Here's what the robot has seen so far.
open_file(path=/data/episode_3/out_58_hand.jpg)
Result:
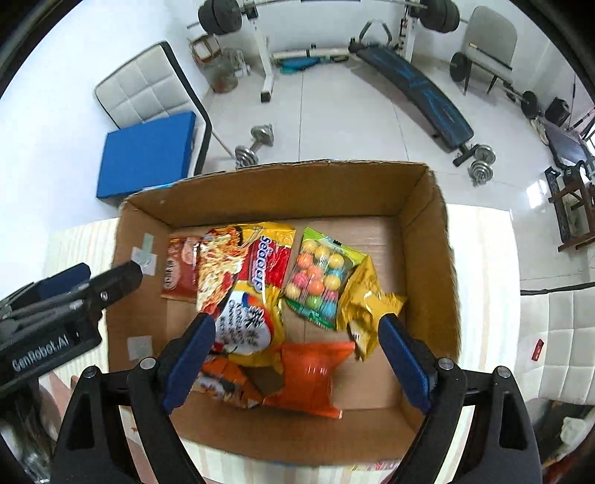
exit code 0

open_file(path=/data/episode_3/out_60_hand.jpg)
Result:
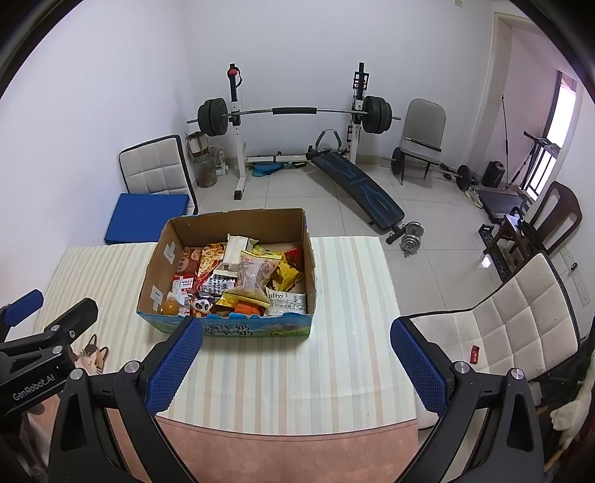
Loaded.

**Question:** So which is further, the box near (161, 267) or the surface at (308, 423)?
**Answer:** The box near (161, 267).

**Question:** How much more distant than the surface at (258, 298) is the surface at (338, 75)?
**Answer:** 1.007 metres.

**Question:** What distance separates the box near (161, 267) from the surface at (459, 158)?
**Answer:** 2.713 metres.

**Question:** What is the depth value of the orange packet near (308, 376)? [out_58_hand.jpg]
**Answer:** 0.212 metres.

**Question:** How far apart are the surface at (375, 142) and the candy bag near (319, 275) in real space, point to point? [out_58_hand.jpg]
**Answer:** 1.099 metres.

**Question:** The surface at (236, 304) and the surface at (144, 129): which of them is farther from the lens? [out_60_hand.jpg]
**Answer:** The surface at (144, 129).

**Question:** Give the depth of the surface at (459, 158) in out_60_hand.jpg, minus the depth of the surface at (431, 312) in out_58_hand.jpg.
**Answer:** 1.684 metres.

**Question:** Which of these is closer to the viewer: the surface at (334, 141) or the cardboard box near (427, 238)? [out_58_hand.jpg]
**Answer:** The cardboard box near (427, 238).

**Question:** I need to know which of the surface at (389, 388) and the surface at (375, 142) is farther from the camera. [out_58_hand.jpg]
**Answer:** The surface at (375, 142).

